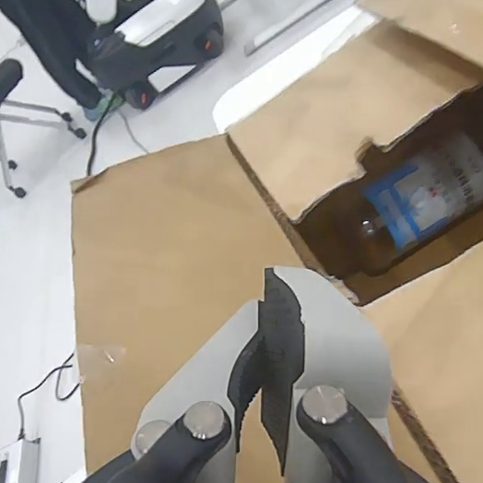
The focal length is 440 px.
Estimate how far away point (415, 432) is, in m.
0.17
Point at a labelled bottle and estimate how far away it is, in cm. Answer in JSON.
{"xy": [468, 169], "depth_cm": 32.8}
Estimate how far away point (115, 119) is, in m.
2.27
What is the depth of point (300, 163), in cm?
26.6
